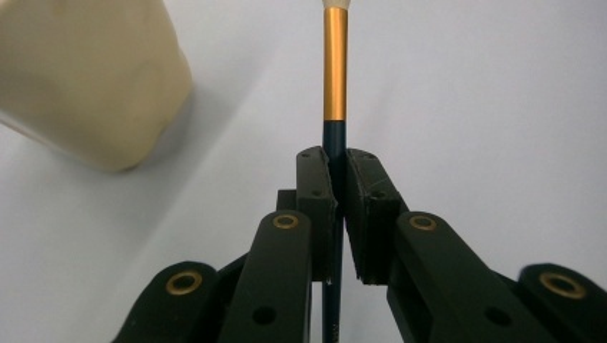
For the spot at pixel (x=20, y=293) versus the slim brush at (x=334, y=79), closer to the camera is the slim brush at (x=334, y=79).
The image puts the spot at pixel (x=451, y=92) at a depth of 21.6 cm.
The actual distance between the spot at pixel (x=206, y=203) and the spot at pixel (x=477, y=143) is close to 17.6 cm.
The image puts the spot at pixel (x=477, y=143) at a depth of 20.4 cm.
